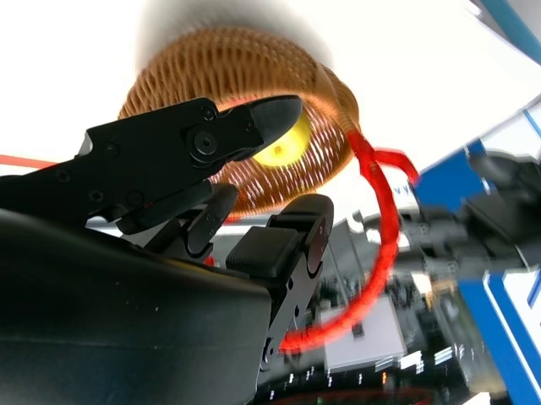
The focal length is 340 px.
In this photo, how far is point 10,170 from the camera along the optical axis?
314 mm

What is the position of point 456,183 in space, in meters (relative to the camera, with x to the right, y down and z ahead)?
(0.618, -0.072, 1.117)

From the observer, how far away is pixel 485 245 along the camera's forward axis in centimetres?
27.1

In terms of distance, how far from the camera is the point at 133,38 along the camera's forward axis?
23.0 centimetres

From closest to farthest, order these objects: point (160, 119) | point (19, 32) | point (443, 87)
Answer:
point (160, 119) → point (19, 32) → point (443, 87)

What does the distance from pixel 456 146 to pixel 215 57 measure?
19.43 inches

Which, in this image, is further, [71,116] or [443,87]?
[443,87]

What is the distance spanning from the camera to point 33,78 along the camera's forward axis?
238 mm

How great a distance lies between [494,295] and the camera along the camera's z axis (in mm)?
963

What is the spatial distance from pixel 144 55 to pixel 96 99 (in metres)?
0.060

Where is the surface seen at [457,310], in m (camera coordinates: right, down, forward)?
(0.732, 0.421, 1.308)

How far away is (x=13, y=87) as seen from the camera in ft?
0.786

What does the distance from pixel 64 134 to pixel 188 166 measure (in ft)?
0.887

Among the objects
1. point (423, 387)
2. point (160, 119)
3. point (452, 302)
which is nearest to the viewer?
point (160, 119)

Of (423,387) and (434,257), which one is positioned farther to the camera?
(423,387)

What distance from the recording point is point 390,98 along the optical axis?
0.378 meters

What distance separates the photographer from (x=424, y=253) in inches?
11.19

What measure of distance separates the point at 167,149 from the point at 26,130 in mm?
274

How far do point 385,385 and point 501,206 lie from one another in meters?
4.931

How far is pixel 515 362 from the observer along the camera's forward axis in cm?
93.5

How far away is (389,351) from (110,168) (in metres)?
1.656

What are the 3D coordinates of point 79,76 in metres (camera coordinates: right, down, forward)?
(-0.144, -0.096, 0.246)

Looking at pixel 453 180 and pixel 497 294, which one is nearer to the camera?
pixel 497 294
